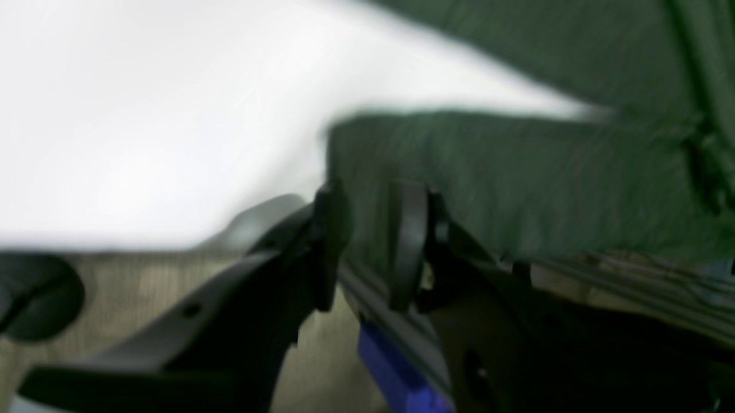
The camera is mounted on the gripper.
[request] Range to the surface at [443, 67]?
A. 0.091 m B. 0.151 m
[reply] B
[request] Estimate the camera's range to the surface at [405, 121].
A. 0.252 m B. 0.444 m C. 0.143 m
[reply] C
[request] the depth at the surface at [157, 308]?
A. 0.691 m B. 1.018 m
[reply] A
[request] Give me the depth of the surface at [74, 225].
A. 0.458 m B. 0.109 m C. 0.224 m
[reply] B
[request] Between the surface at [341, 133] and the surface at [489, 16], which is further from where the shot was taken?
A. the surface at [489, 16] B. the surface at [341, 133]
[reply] A
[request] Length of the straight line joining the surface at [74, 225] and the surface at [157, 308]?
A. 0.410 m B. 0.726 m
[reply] B
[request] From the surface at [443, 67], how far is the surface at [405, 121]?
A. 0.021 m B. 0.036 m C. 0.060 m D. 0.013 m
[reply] B
